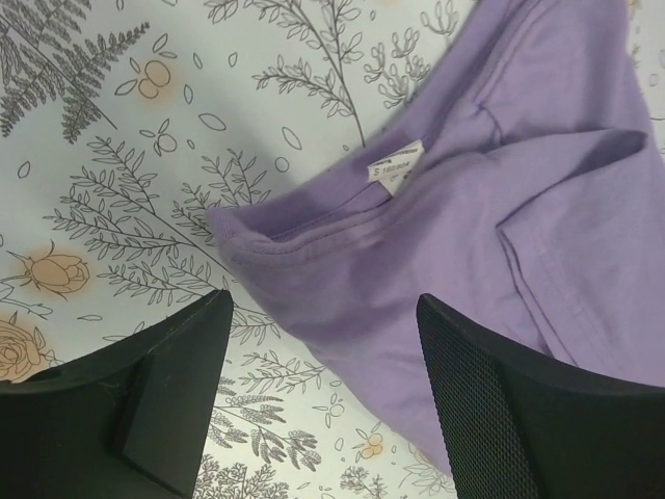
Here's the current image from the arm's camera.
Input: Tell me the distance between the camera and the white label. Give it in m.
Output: About 0.175 m
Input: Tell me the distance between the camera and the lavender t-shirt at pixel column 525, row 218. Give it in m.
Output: About 0.209 m
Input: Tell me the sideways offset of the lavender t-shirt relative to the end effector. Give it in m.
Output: Right by 0.105 m
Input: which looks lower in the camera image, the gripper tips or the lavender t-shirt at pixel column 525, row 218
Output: The gripper tips
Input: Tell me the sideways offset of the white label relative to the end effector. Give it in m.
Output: Right by 0.030 m
